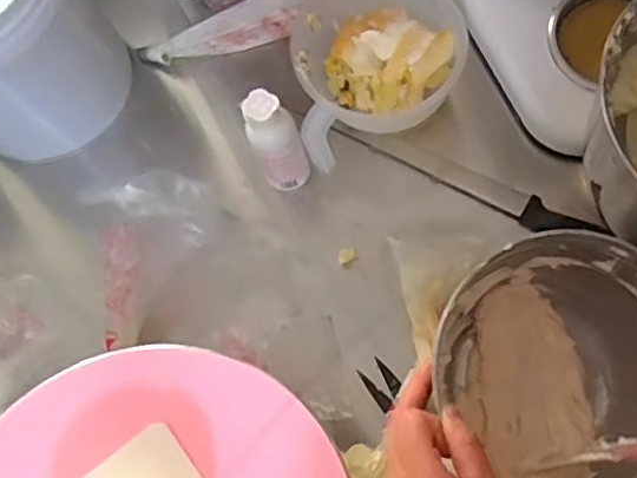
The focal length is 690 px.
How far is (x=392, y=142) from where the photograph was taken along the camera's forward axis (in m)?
0.687

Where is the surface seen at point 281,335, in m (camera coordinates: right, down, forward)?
(-0.029, 0.088, 0.642)

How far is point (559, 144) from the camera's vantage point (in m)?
0.639

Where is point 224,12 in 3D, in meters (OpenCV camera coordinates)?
(-0.090, -0.233, 0.742)

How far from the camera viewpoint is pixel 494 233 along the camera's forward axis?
2.071 ft

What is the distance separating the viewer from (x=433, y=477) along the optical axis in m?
0.412

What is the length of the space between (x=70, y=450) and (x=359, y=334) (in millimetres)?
241

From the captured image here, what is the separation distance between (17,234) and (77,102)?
0.242 m

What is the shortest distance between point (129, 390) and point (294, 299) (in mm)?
175

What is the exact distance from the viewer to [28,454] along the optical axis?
1.722 feet

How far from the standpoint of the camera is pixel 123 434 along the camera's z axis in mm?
525

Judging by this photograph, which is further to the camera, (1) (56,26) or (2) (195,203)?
(1) (56,26)

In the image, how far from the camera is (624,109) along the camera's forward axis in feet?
1.935

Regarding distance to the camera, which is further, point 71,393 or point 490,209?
point 490,209

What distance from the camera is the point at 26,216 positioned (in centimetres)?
89.8

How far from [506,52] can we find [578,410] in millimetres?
350

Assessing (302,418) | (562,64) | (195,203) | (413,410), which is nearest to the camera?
(413,410)

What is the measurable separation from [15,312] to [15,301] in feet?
0.046

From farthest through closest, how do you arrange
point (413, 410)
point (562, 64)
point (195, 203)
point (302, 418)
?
point (562, 64) > point (195, 203) > point (302, 418) > point (413, 410)

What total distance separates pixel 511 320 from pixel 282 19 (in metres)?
0.398

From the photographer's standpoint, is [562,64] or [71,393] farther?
[562,64]

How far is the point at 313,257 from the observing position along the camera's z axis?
2.181 feet

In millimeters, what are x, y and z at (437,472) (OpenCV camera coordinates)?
(74, 144, 416)
